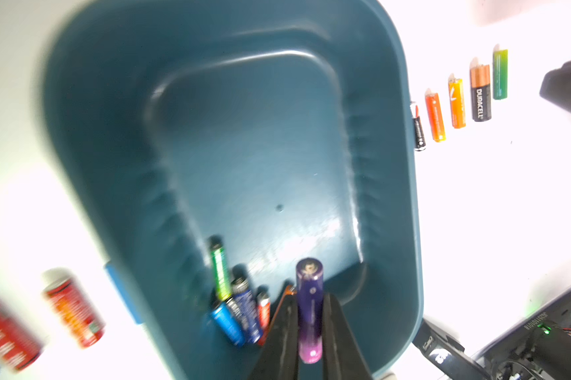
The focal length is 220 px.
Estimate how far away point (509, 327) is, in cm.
33.6
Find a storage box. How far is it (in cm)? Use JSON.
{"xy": [256, 147], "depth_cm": 16.9}
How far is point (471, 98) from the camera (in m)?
0.219
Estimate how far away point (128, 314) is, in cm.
16.9
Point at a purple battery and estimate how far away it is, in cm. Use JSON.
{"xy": [310, 309], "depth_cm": 8.1}
